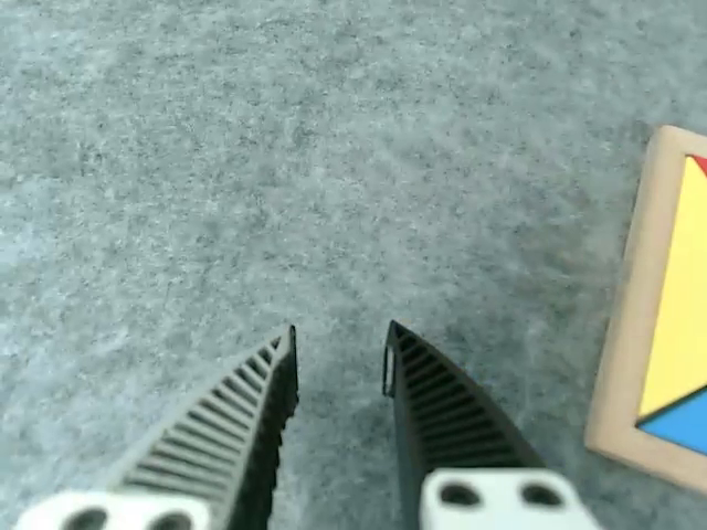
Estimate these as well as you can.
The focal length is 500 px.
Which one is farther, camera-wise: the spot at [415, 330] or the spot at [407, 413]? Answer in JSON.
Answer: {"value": "spot at [415, 330]"}
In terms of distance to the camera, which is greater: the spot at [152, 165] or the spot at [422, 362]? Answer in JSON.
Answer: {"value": "spot at [152, 165]"}
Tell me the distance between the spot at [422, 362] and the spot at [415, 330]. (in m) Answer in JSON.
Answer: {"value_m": 0.047}
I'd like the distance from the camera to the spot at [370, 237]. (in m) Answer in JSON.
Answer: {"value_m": 0.164}
